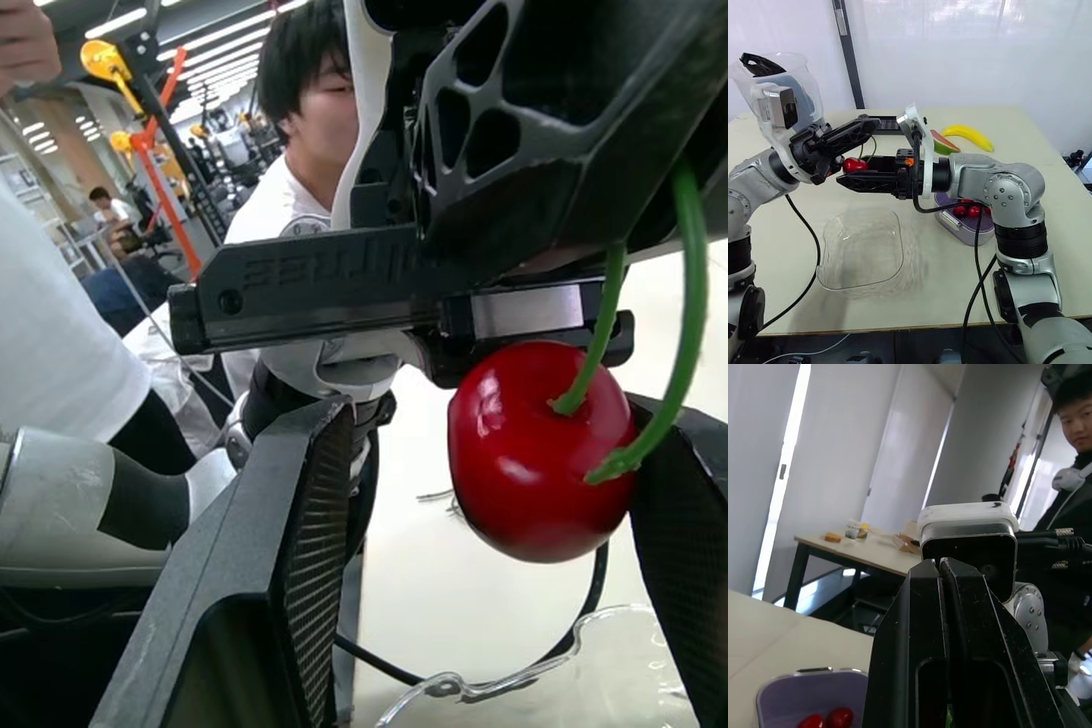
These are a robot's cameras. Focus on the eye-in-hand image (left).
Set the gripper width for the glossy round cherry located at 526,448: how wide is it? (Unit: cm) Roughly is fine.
2 centimetres
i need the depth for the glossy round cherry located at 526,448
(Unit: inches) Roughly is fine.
3 inches
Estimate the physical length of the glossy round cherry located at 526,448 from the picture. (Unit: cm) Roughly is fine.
3 centimetres
